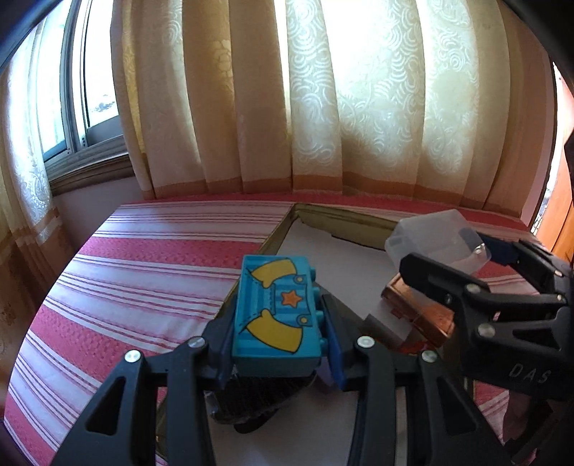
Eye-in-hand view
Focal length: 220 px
Prompt: Could you check if the point at (239,344) is closer to the camera than 20 cm?
(1) No (2) Yes
Response: 2

Prompt: Need depth of the point at (459,151) from the camera.
(1) 52.1 cm (2) 88.9 cm (3) 30.5 cm (4) 17.9 cm
Response: 3

Prompt: farther from camera: the point at (378,210) or the point at (273,292)?
(1) the point at (273,292) (2) the point at (378,210)
Response: 2

Prompt: Judge whether the point at (418,155) lies more than 46 cm away from the camera.
(1) No (2) Yes
Response: 1

Prompt: Quick one: depth of the point at (407,224)?
(1) 11.6 cm (2) 5.6 cm (3) 2.7 cm (4) 24.1 cm
Response: 1

Prompt: the depth at the point at (413,167)?
(1) 65.7 cm (2) 34.8 cm
Response: 2

